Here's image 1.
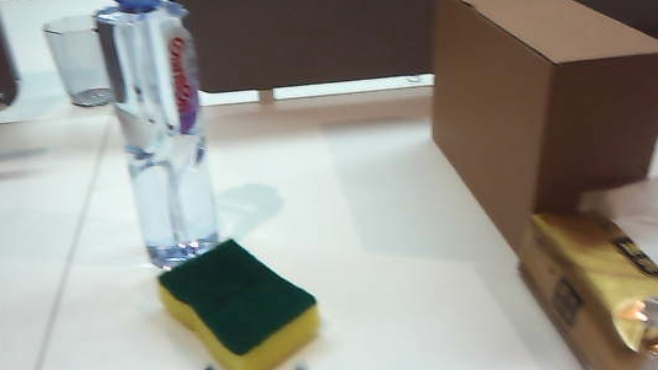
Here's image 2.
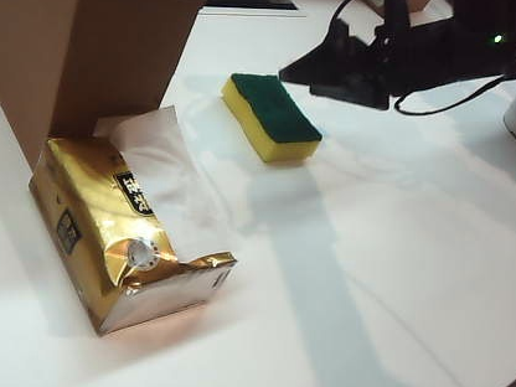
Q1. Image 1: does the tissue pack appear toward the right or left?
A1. right

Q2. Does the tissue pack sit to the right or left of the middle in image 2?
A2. left

